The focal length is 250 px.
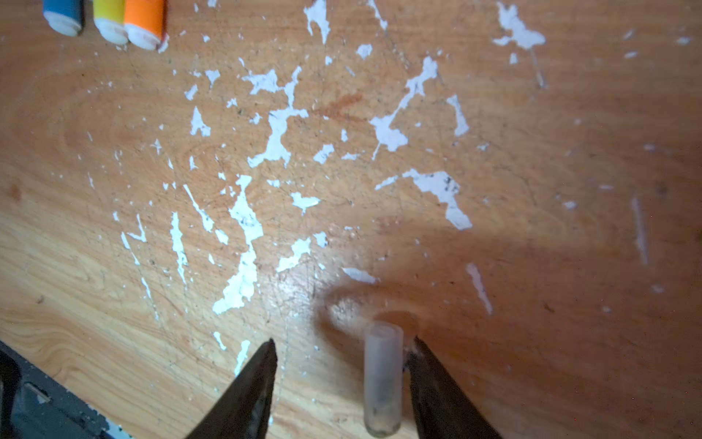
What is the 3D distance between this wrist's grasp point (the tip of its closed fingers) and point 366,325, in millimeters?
18

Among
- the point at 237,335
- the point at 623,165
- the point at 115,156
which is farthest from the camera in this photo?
the point at 115,156

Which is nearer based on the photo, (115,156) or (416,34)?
(416,34)

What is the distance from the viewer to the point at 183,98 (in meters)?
0.135

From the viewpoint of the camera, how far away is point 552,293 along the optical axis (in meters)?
0.087

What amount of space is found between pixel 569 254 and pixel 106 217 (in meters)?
0.241

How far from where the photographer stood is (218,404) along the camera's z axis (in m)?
0.065

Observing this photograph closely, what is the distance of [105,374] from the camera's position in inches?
6.36

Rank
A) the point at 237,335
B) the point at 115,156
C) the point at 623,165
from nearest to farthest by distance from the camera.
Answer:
the point at 623,165 < the point at 237,335 < the point at 115,156

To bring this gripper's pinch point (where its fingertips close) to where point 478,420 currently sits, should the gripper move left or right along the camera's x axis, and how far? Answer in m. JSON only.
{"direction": "right", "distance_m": 0.034}

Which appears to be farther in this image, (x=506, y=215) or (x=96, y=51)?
(x=96, y=51)

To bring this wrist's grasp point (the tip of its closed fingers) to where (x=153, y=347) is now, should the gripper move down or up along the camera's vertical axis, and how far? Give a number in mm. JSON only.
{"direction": "down", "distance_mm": 25}

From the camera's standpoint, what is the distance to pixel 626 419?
8.2 centimetres

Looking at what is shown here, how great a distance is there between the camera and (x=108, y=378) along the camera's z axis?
0.526ft

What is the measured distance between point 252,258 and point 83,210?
0.442 feet

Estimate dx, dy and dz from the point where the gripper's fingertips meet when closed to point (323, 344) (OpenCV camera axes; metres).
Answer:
(-0.008, 0.007, 0.020)

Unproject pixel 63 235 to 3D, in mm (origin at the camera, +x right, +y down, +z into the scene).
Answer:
(-195, 15, 171)

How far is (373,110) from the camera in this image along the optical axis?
105mm

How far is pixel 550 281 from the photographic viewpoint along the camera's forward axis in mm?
87

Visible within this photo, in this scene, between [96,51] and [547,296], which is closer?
[547,296]

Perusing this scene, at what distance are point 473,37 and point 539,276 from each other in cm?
8.6

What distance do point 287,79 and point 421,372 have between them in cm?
12.5

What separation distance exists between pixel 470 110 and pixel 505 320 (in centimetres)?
7.5

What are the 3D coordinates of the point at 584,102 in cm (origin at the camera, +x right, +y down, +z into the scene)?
(8.2, -3.5, 8.3)

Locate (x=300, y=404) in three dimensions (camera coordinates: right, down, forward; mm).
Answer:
(-20, 87, 118)

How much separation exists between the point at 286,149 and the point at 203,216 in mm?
59

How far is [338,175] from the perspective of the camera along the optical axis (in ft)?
0.360
